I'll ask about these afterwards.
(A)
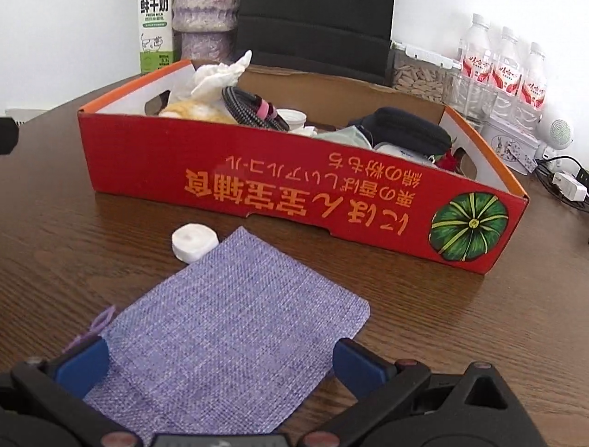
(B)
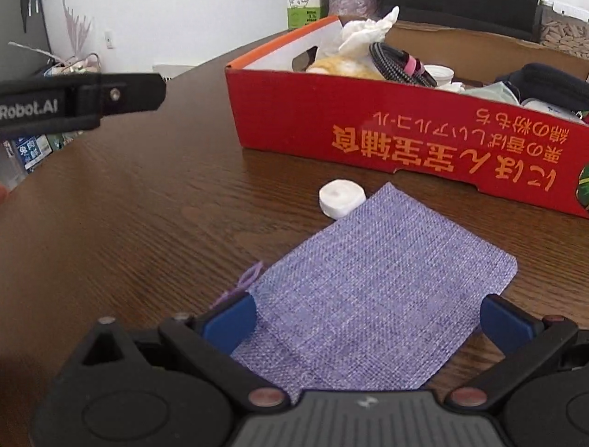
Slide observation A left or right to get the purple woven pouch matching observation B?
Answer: right
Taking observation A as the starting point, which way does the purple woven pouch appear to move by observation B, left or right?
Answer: right
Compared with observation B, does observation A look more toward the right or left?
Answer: right
